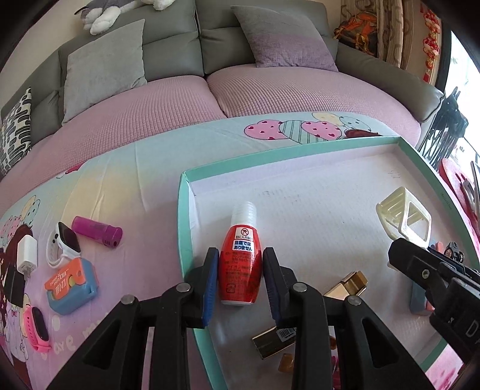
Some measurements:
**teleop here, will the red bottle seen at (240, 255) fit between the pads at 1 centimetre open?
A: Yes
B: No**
B

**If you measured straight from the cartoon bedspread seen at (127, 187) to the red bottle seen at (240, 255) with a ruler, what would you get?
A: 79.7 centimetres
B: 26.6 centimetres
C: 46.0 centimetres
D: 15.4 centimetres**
D

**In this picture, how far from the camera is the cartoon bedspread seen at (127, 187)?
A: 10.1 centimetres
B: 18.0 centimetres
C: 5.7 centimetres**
B

